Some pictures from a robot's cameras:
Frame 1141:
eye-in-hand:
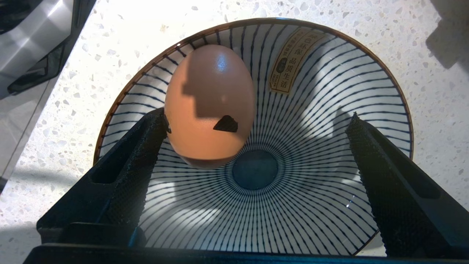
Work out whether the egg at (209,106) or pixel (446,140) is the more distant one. pixel (446,140)
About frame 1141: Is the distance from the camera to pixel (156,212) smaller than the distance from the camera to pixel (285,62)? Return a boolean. false
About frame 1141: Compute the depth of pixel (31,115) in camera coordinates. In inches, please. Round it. about 34 inches
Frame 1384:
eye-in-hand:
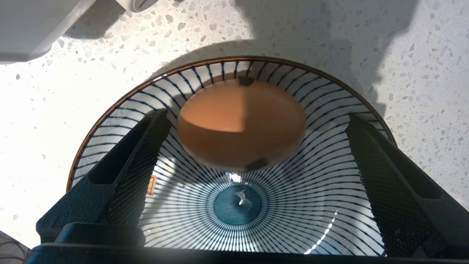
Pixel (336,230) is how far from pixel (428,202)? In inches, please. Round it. about 3 inches
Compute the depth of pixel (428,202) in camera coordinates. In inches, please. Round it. about 3 inches
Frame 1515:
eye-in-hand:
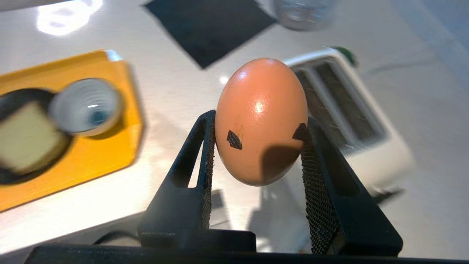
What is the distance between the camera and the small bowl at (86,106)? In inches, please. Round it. about 19 inches
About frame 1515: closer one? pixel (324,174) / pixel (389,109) pixel (324,174)
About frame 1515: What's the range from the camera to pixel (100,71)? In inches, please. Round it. about 21 inches
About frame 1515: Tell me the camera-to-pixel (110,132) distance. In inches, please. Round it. about 19 inches
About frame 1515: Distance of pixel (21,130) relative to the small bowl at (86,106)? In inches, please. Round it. about 5 inches
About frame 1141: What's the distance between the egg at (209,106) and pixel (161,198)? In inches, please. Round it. about 4 inches
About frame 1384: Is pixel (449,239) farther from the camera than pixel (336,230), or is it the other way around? pixel (336,230)
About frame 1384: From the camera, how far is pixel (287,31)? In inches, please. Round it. about 5 inches
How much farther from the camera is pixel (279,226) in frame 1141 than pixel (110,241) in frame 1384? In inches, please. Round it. 4 inches
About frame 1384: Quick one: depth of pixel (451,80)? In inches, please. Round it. about 6 inches
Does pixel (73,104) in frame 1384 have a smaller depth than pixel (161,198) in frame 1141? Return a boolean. true
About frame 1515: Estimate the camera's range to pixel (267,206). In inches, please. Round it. about 17 inches
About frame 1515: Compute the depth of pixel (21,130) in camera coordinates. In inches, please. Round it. about 18 inches
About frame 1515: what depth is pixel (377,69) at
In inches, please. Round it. about 22 inches
